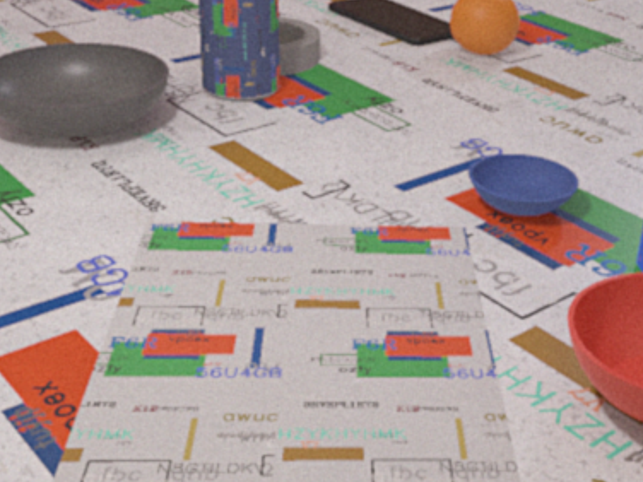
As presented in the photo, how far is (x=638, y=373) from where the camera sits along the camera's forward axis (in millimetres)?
529

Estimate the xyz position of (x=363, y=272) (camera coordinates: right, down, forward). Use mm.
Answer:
(26, 20, 626)

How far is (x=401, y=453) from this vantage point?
482 mm

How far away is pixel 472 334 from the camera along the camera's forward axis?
1.865 ft

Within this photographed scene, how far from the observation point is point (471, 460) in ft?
1.565

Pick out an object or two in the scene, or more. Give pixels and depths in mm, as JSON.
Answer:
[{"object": "can", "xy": [238, 19], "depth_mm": 830}]

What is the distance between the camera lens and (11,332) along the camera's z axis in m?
0.570

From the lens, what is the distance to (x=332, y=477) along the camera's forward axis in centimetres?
46.8

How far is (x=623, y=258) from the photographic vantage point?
644 millimetres

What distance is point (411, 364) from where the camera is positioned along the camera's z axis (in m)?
0.543

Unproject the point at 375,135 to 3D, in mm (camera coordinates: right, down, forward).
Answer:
(43, -84, 811)

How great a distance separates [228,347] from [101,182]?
22.5 centimetres
